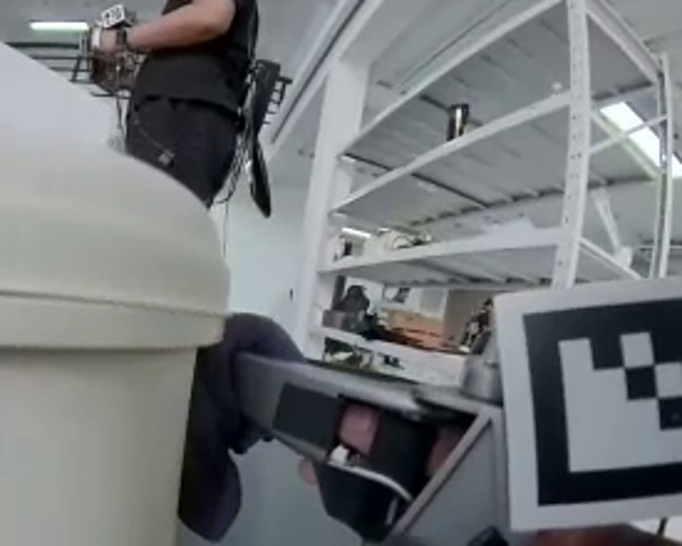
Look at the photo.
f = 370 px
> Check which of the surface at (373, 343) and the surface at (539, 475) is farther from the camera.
The surface at (373, 343).
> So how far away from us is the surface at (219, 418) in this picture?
15.3 centimetres.
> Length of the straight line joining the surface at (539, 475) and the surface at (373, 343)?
172.4 centimetres.
